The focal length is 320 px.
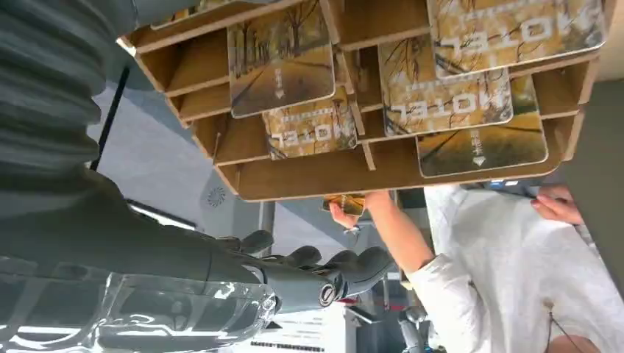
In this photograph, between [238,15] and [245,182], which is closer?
[238,15]

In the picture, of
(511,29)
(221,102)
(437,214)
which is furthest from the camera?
(437,214)

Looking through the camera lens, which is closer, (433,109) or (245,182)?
(433,109)

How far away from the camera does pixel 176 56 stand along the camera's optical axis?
7.17 inches

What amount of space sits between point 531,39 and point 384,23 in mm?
57

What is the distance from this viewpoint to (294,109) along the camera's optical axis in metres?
0.182

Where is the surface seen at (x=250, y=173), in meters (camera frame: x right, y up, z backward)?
(-0.045, 0.004, -0.232)

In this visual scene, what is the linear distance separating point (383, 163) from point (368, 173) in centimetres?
1.1

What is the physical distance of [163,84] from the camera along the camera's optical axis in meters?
0.175

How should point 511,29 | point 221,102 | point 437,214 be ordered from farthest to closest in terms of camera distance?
point 437,214 > point 221,102 > point 511,29

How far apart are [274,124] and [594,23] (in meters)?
0.146

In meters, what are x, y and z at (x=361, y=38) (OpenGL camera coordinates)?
(0.022, 0.062, -0.140)

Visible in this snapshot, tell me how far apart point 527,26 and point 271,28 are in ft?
0.354

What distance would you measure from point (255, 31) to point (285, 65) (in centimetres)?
2.6

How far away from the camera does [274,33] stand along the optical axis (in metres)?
0.153

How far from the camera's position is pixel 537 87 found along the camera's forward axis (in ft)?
0.512

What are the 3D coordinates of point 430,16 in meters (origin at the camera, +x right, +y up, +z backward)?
(0.048, 0.066, -0.129)

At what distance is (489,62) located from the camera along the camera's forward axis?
0.123 metres

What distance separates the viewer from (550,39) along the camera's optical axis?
11.7cm

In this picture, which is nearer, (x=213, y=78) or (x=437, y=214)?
(x=213, y=78)

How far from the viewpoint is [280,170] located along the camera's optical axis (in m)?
0.224

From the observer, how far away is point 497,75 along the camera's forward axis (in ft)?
0.464

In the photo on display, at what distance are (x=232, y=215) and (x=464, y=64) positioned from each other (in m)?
1.050
